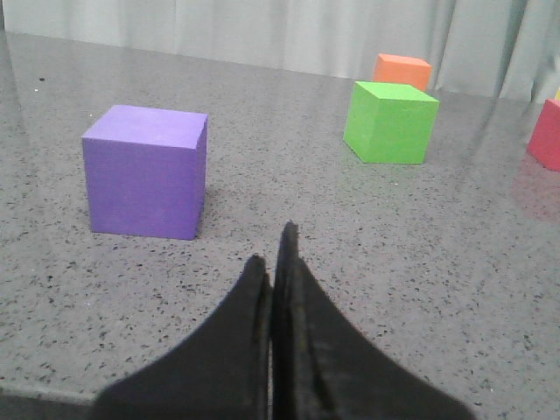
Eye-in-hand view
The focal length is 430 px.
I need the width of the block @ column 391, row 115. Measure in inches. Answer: ~3 inches
